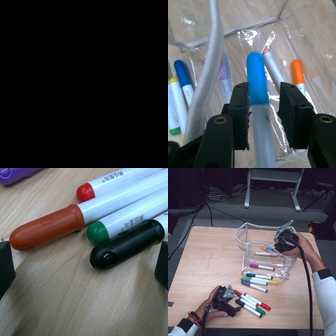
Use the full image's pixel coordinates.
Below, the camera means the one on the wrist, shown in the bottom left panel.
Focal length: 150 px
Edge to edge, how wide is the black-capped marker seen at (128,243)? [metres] 0.015 metres wide.
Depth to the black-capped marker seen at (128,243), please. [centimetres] 8.6 centimetres.
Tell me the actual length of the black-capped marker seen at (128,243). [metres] That's around 0.048 metres.
